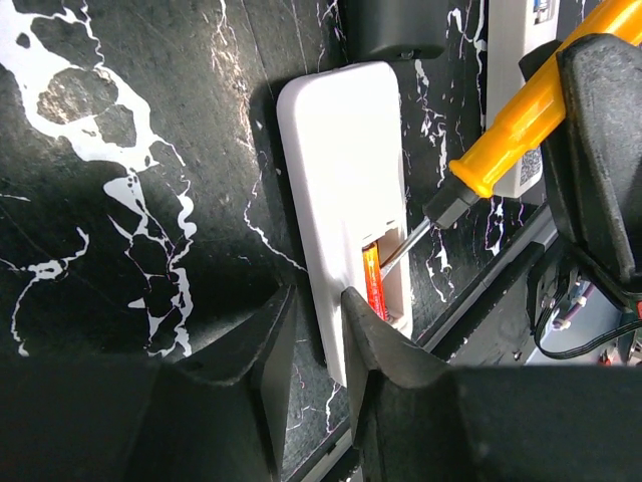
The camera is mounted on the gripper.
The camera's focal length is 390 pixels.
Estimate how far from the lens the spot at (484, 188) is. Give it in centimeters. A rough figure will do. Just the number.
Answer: 14
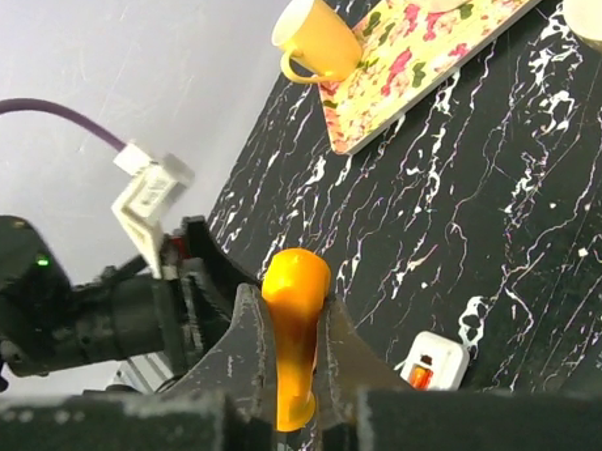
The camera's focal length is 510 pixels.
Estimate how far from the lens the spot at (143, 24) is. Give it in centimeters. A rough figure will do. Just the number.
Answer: 78
